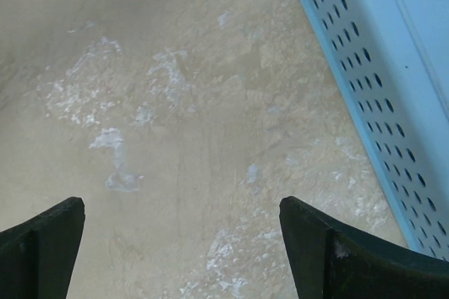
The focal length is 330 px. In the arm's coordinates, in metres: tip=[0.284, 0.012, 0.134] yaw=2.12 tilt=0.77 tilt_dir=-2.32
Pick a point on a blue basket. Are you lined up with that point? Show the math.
Blue basket: at (378, 13)
Where the gripper would land, going straight down: (222, 164)
Offset right in the image ≈ 0.085 m
Offset up in the image ≈ 0.085 m
Image right, in the arm's axes = (cos(yaw), sin(yaw)) = (cos(2.12), sin(2.12)) = (-0.522, 0.853)
Image up, in the arm's axes = (-sin(yaw), cos(yaw)) = (-0.853, -0.522)
Move = offset right · image right + offset up · image up = 0.085 · (-0.522, 0.853) + 0.085 · (-0.853, -0.522) = (-0.117, 0.028) m
Goal = tip + move = (0.284, 0.012) + (-0.117, 0.028) = (0.167, 0.040) m
Length of the move = √((-0.117)² + 0.028²) = 0.120 m
Lined up (within 0.02 m)? 0.120 ≥ 0.02, so no
